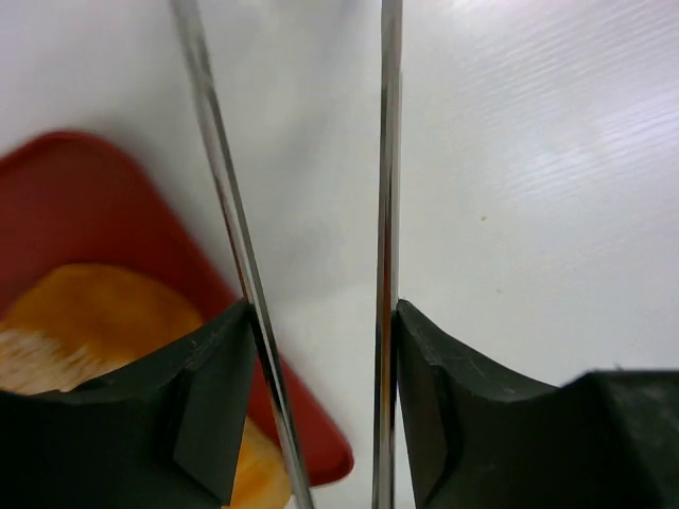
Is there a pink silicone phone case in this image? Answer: no
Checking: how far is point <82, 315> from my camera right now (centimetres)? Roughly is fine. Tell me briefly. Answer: 21 cm from the camera.
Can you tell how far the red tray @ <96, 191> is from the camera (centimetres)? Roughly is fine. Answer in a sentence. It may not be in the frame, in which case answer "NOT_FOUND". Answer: The depth is 22 cm.
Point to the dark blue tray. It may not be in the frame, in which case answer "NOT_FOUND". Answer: NOT_FOUND
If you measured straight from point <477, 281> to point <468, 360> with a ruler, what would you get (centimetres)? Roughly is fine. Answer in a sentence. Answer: They're about 16 cm apart.
